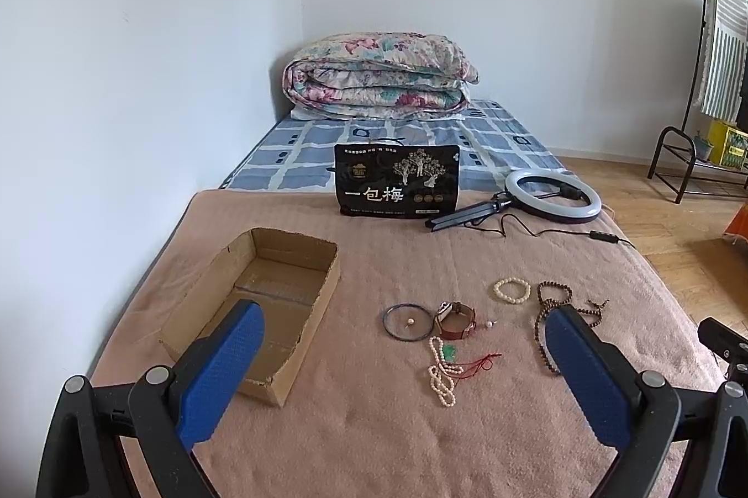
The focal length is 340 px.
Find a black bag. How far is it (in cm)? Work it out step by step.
Position in the image: (379, 179)
Opposite edges: (335, 179), (458, 182)
Size in the image = sqrt((458 - 335)^2 + (182 - 179)^2) = 123 px
Physical size: about 23.5 cm
Distance from the camera = focal length * physical size / size in the image = 340 * 23.5 / 123 = 65.0 cm
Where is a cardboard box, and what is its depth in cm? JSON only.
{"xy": [284, 271], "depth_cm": 52.1}
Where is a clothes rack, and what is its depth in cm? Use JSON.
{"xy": [680, 189], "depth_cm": 145.5}
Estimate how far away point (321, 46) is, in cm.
113.7
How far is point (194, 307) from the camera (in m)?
0.39
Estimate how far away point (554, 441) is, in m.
0.29
